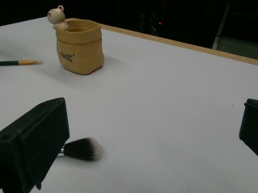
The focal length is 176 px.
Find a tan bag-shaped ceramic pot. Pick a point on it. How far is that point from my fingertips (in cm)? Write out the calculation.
Where the fingertips would meet: at (151, 107), depth ~ 11.2 cm
Tan bag-shaped ceramic pot: at (81, 47), depth ~ 28.5 cm
Ahead = object depth - fingertip depth = 28.5 - 11.2 = 17.3 cm
Right of the fingertips ~ -10.1 cm
Down from the fingertips ~ -8.6 cm
Distance = sqrt(ahead**2 + right**2 + down**2) = sqrt(17.3**2 + (-10.1)**2 + (-8.6)**2) = 21.8 cm
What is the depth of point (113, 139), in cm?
20.1
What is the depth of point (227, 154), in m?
0.188
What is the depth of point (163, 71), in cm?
33.8
